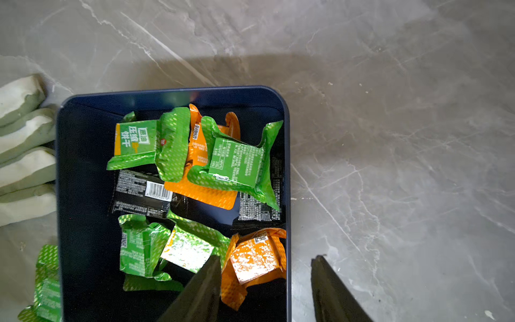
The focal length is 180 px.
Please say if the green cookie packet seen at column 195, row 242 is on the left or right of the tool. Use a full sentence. For alignment with the green cookie packet seen at column 195, row 242, the direction of travel is left.
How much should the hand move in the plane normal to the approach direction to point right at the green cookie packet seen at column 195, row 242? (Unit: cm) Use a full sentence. The in-plane displacement from the gripper axis to the green cookie packet seen at column 195, row 242 amounts to 6.3 cm left and 5.4 cm down.
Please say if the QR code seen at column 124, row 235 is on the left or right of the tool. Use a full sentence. Horizontally, the QR code seen at column 124, row 235 is offset from the gripper to the left.
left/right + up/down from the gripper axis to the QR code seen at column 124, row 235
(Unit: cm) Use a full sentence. In the end effector's frame, pointing the fingers straight at the QR code seen at column 124, row 235 calls for a shift of 13.8 cm left and 5.6 cm down.
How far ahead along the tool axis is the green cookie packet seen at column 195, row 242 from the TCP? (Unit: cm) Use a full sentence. The along-axis distance from the fingertips to the green cookie packet seen at column 195, row 242 works out to 6.0 cm.
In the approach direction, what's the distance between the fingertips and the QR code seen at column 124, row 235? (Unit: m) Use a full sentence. Ignoring sideways offset, the QR code seen at column 124, row 235 is ahead of the fingertips along the approach axis by 0.068 m.
